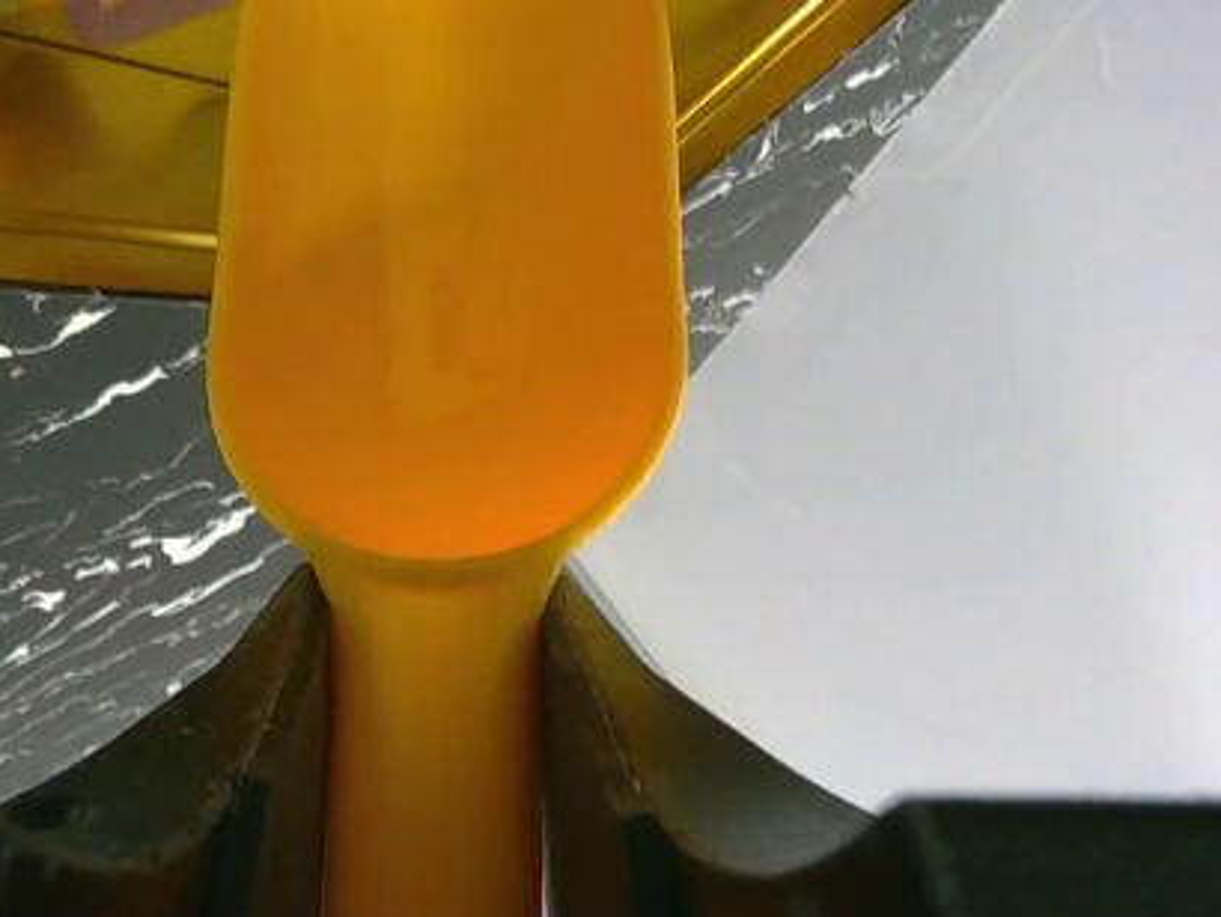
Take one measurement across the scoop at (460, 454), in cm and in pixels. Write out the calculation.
Actual size ≈ 4.2 cm
Opposite edges: (224, 454), (659, 454)
Size in pixels = 659 − 224 = 435 px
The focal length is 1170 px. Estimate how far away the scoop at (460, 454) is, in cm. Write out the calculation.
Distance from the camera = focal length × actual size ÷ size in pixels = 1170 × 4.2 ÷ 435 = 11.3 cm
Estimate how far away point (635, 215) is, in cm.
11.6
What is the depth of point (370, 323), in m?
0.11
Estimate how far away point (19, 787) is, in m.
0.07
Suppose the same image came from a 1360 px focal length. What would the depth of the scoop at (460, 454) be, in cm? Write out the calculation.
Distance from the camera = focal length × actual size ÷ size in pixels = 1360 × 4.2 ÷ 435 = 13.1 cm
